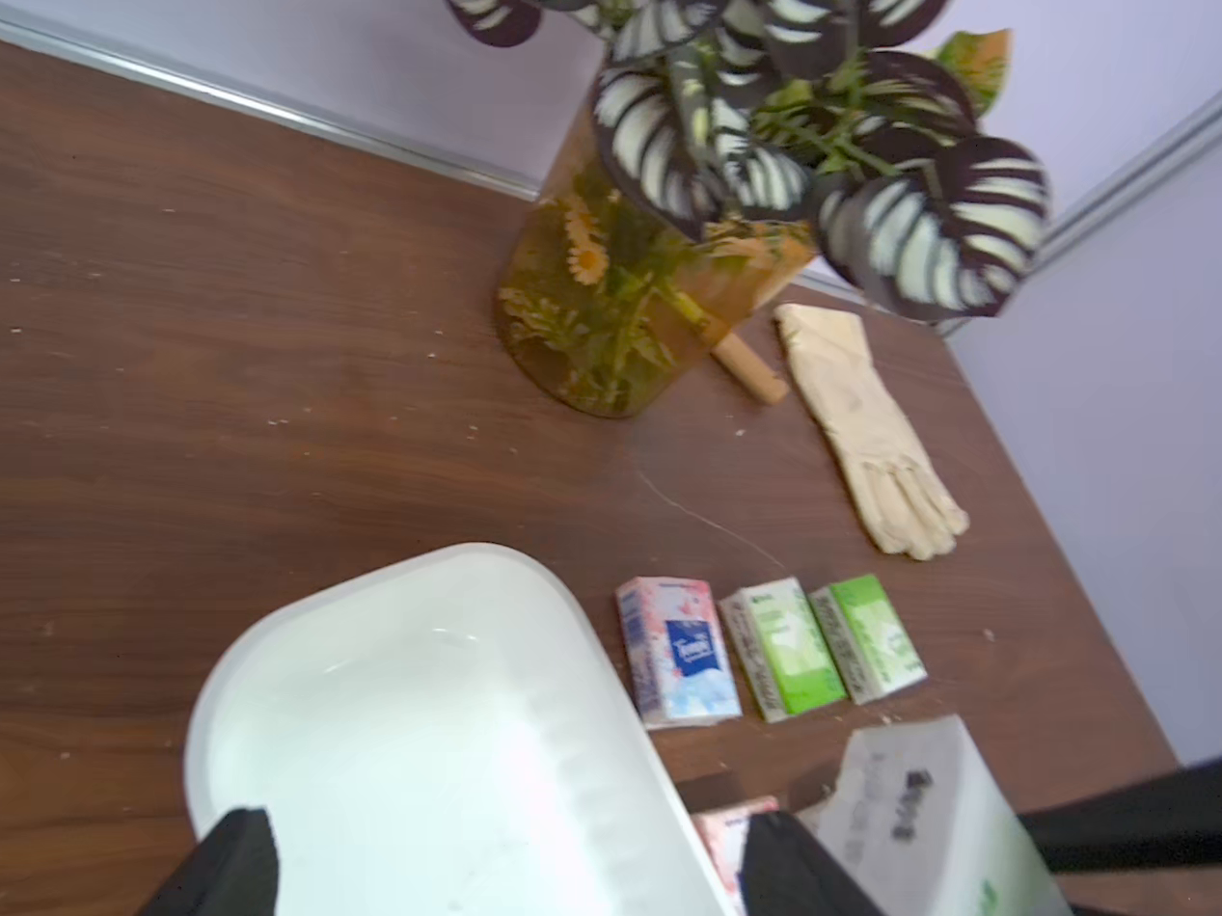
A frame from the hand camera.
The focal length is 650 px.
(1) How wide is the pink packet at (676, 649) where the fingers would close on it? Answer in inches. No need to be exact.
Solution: 2
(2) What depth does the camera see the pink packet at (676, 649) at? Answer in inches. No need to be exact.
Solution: 14
